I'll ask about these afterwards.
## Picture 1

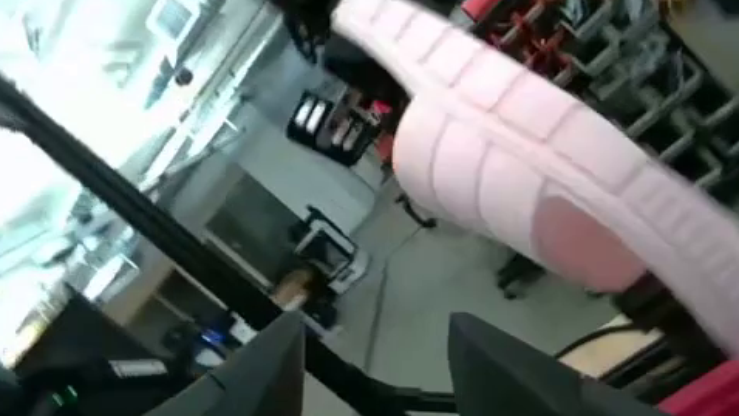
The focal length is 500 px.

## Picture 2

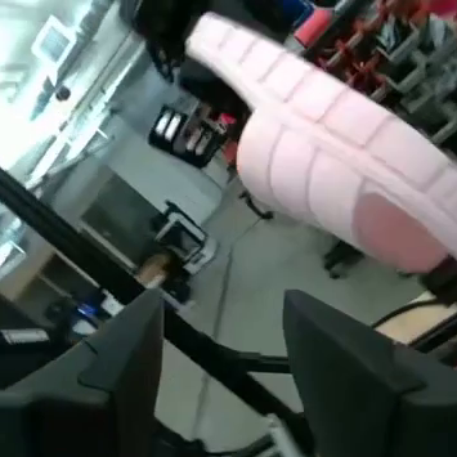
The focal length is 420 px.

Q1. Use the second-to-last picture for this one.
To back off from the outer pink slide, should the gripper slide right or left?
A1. left

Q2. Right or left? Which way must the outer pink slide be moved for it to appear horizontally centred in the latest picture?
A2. left

